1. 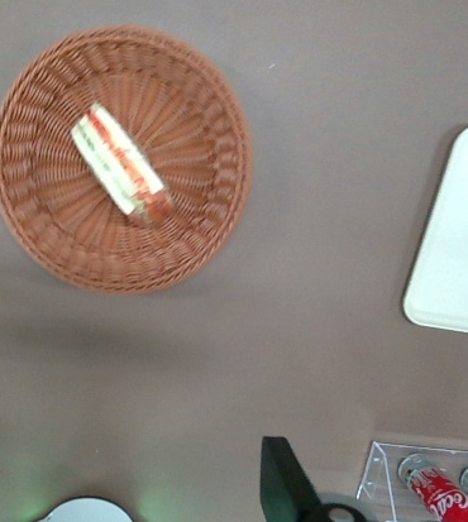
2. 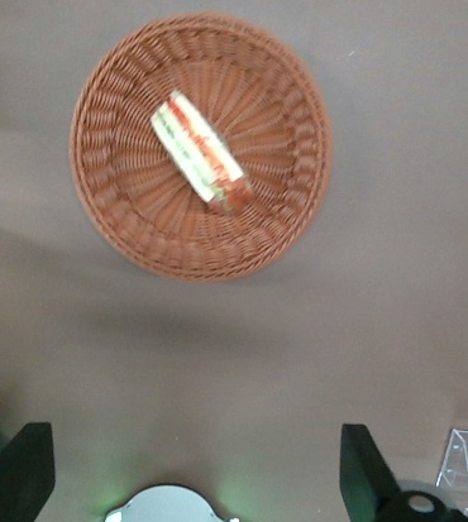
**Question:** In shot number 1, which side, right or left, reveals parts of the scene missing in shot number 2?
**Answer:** Right

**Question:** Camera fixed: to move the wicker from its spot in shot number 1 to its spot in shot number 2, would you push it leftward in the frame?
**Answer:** No

